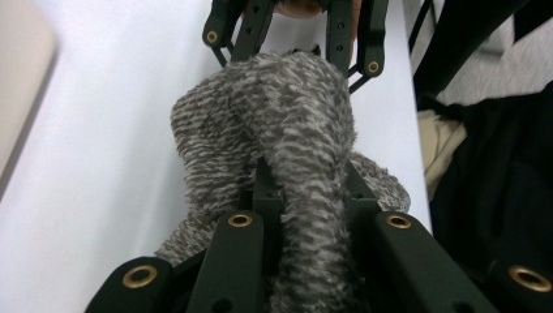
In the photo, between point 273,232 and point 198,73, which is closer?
point 273,232

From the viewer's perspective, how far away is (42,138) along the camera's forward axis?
19.6cm

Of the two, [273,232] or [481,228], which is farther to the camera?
[481,228]

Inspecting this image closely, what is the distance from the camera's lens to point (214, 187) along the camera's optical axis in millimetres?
97

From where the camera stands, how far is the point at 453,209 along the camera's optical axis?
28.5cm

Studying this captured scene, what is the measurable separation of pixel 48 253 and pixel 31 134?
85 mm

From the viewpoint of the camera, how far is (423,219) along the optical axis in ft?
0.67

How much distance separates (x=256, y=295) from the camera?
48 millimetres

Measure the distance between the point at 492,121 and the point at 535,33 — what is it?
1.40m

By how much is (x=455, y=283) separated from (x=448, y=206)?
0.28 meters

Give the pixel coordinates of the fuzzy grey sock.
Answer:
(287, 124)

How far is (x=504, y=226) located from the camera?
0.24m

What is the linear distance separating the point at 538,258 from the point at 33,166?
39.1 cm

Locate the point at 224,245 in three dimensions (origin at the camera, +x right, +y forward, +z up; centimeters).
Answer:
(-1.1, 6.2, -2.0)

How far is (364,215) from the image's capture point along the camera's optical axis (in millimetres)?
75

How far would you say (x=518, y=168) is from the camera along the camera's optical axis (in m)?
0.27

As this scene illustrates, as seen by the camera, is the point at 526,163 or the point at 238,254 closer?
the point at 238,254

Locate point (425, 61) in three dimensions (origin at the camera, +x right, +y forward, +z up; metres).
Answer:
(0.234, 0.441, 0.149)
